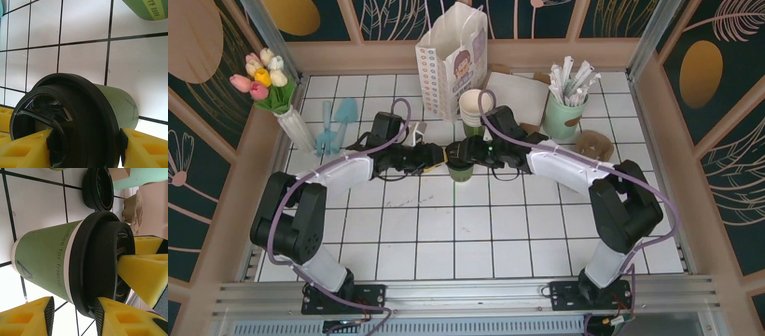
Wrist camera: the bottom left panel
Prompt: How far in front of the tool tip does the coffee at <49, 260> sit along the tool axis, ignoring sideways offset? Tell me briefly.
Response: The coffee at <49, 260>: 2.3cm.

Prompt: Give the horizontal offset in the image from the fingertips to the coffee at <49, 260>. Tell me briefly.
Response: Something like 2.0cm to the left.

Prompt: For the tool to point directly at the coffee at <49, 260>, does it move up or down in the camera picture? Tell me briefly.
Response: Needs to go up.

